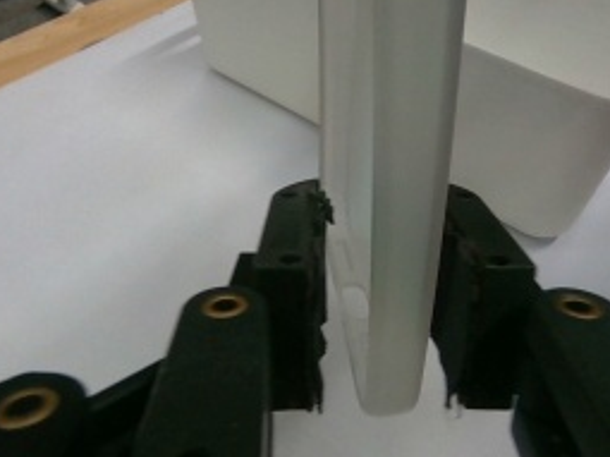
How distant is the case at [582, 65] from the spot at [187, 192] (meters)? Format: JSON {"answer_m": 0.235}
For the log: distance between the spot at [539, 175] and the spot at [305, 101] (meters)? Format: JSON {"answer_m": 0.145}
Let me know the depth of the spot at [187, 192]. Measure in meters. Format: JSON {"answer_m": 0.294}
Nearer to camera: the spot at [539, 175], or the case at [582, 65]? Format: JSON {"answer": "spot at [539, 175]"}
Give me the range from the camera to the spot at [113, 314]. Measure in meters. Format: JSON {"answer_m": 0.243}
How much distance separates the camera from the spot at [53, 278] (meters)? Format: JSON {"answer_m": 0.256}
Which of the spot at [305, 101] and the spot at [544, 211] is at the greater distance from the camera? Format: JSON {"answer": "spot at [305, 101]"}
